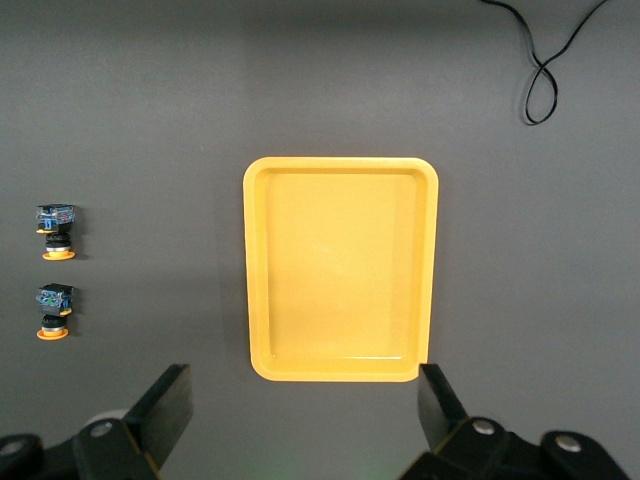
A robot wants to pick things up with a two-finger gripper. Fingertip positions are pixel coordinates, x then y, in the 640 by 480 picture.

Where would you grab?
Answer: [[52, 201], [70, 259]]

